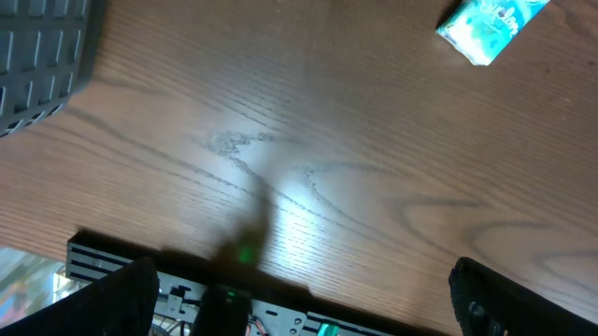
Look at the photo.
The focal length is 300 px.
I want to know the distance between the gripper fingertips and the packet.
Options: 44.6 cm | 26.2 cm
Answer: 26.2 cm
